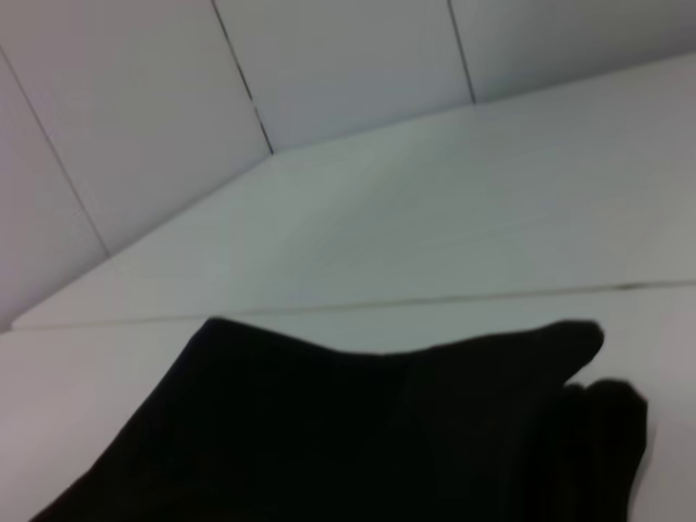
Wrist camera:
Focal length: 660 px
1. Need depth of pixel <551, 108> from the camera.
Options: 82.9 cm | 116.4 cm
82.9 cm
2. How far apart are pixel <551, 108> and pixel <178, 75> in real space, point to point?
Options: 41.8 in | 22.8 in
22.8 in
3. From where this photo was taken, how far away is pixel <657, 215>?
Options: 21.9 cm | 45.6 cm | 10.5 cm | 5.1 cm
45.6 cm
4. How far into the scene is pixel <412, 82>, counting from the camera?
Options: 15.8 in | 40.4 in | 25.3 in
40.4 in
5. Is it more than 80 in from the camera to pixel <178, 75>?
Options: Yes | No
No
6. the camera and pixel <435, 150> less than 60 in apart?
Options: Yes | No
Yes
